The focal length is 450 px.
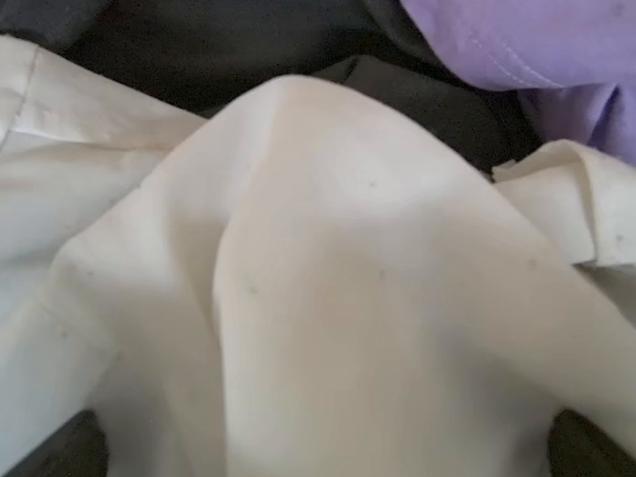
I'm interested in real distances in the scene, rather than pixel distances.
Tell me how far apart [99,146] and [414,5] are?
130 mm

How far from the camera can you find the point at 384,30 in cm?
18.6

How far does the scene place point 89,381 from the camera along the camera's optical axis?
0.307ft

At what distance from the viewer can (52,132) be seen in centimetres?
11.5

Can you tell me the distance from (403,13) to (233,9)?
0.073m

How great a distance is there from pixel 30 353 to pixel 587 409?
0.100 meters

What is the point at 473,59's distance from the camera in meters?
0.166

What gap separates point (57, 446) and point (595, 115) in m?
0.183

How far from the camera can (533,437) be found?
87mm

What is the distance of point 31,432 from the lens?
90 mm

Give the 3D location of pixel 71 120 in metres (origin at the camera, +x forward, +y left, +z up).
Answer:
(0.116, 0.064, 0.029)

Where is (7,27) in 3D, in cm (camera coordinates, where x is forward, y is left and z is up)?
(12.9, 9.2, 5.9)

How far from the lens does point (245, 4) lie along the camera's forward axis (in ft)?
0.599

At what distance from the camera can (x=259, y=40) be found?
0.586 ft

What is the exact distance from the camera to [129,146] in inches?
4.67

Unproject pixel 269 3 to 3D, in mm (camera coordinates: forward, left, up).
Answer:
(186, 21, 95)

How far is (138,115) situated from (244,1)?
0.292 ft
